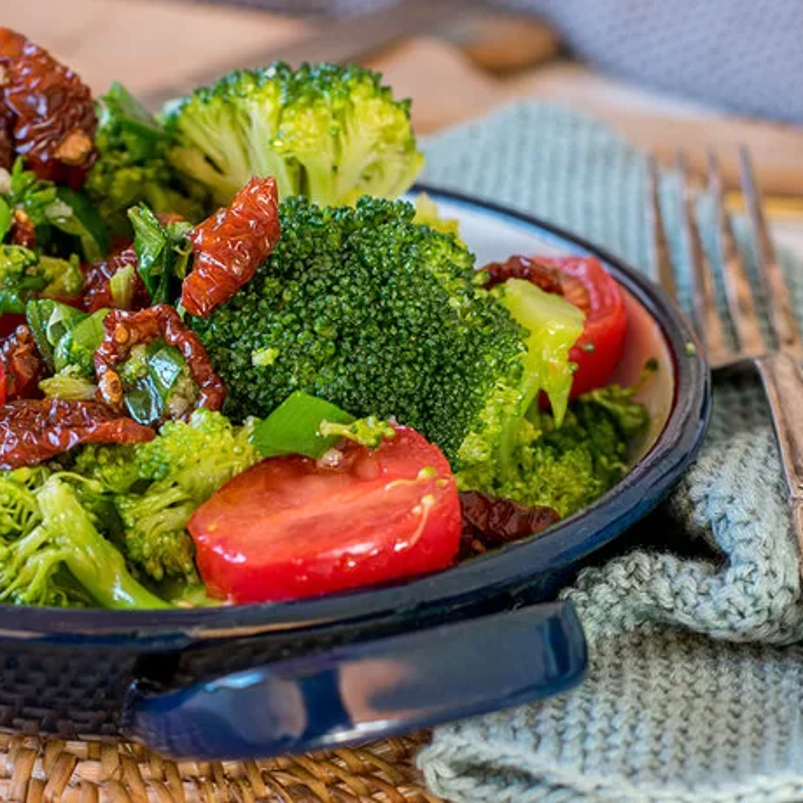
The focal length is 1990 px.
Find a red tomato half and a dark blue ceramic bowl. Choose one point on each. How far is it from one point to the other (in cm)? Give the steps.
Red tomato half: pixel (329, 522), depth ≈ 30.3 cm
Dark blue ceramic bowl: pixel (200, 648), depth ≈ 28.7 cm
Offset in the image plane ≈ 2.6 cm
Depth offset = 30.3 - 28.7 = 1.6 cm
Total distance = √(offset in the image plane² + depth offset²) = √(2.6² + 1.6²) = 3.1 cm
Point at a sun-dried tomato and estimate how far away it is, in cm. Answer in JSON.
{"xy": [53, 431], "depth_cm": 31.4}
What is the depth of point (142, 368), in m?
0.325
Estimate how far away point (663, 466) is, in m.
0.323
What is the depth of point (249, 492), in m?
0.313
